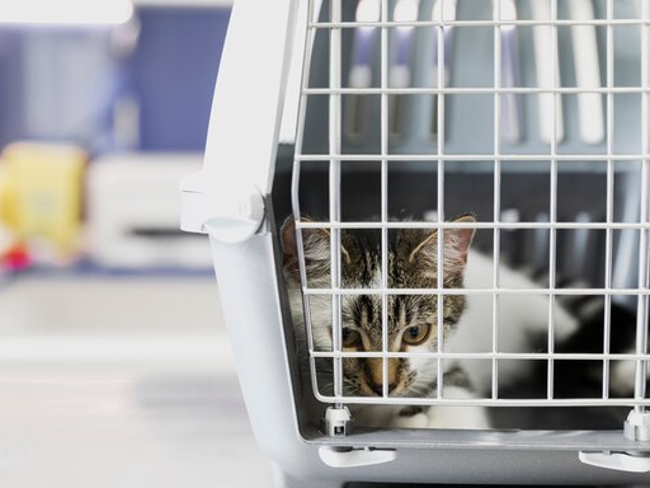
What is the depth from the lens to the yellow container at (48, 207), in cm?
275.0
